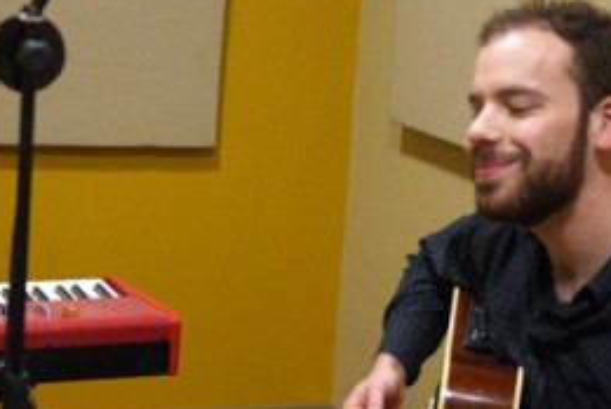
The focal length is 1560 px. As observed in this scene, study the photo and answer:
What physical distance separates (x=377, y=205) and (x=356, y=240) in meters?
0.18

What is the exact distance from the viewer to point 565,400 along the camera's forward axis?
84.4 inches

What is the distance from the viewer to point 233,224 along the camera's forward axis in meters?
4.50

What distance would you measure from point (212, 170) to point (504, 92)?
7.74 feet

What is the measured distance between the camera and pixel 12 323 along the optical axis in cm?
174

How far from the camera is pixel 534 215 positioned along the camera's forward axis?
2.14 metres

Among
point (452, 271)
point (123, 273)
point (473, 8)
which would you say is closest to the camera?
point (452, 271)

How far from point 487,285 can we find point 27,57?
956 millimetres

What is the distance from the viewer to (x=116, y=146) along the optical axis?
4.31 m

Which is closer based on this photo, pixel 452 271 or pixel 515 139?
pixel 515 139

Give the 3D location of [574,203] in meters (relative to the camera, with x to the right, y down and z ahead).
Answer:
(0.37, 0.00, 2.17)

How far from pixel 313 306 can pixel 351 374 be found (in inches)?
9.4

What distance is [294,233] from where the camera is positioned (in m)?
4.57

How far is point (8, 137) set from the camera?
164 inches

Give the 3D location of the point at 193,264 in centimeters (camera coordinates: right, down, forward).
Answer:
(-32, 17, 447)

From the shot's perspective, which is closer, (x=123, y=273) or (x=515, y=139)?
(x=515, y=139)

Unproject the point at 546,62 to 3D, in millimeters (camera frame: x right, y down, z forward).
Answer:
(323, -190, 2142)

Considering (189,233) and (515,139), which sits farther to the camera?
(189,233)

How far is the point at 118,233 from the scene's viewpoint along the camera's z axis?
4368 mm

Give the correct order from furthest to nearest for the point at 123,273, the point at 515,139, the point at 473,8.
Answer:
1. the point at 123,273
2. the point at 473,8
3. the point at 515,139

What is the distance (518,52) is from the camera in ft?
7.07

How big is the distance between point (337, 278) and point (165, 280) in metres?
0.53

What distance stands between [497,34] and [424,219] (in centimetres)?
193
